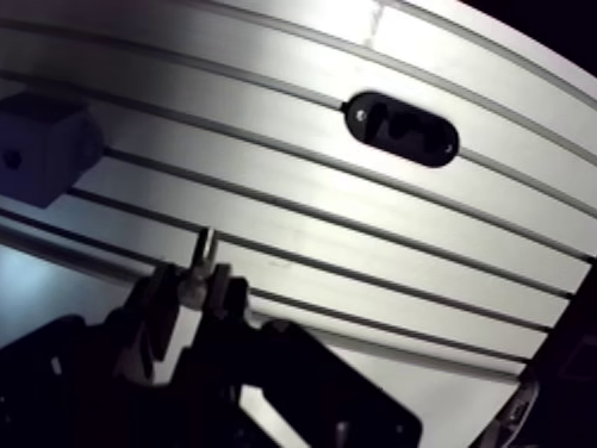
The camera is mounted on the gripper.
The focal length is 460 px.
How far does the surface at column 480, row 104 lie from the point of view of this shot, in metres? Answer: 0.380 m.
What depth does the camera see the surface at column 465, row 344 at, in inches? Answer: 19.3 in.
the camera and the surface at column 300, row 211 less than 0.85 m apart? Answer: Yes.
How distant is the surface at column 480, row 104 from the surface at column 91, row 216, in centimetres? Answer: 38.4 cm.
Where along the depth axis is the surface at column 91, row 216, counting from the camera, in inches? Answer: 16.5 in.
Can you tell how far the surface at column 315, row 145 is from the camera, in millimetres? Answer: 390 mm.
